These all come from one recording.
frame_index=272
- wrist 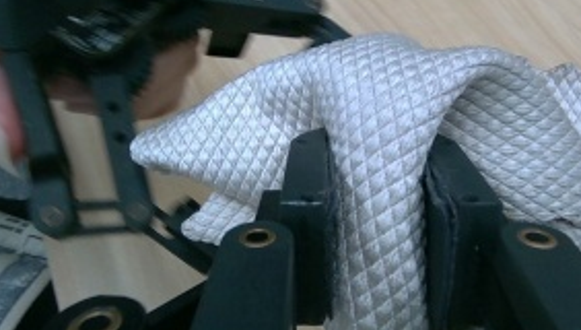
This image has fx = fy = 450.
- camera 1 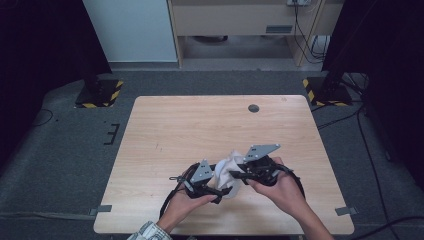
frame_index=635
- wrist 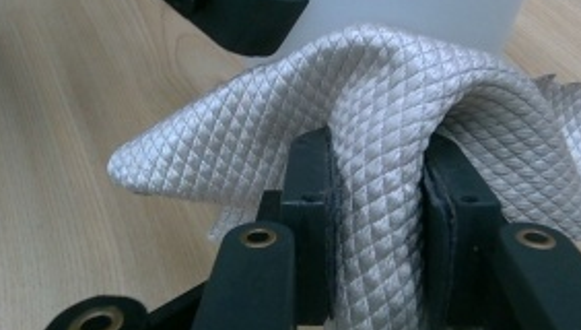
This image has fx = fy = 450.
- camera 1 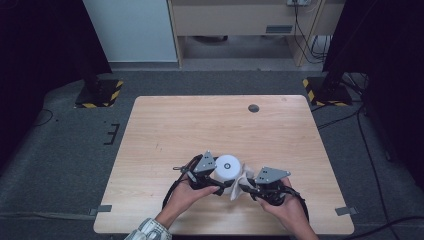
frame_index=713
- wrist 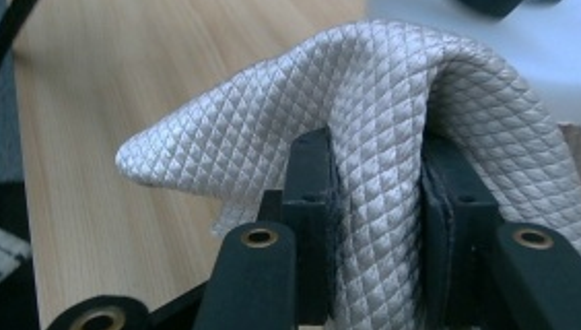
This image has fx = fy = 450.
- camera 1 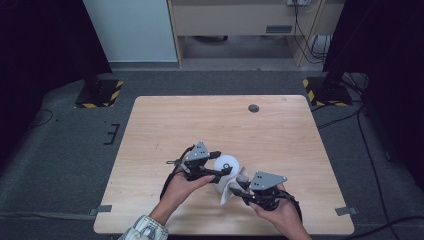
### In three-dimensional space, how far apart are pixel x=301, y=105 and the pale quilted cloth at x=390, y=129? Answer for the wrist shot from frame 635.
2.1cm

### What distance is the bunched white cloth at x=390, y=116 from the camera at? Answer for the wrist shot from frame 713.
8.2cm

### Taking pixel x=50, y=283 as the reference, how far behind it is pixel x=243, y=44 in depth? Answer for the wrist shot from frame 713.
9.4cm

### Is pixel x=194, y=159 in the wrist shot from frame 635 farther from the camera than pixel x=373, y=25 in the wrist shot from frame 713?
yes

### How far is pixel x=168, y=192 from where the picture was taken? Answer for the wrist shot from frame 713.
22.5cm

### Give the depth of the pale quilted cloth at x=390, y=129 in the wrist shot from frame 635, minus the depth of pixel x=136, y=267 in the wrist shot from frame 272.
-17.2cm

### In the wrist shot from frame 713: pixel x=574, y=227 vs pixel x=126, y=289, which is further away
pixel x=126, y=289

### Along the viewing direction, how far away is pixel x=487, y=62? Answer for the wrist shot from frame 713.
7.9cm

